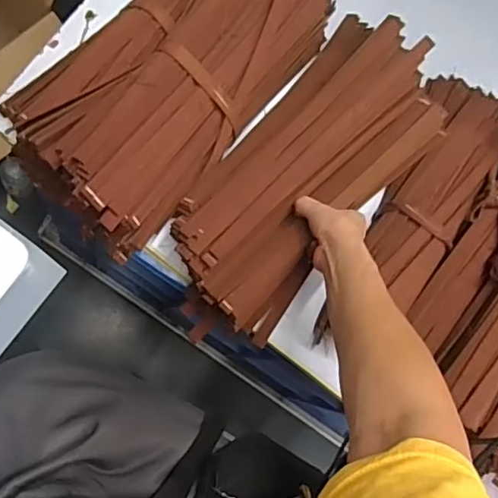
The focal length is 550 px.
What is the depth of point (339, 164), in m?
0.602
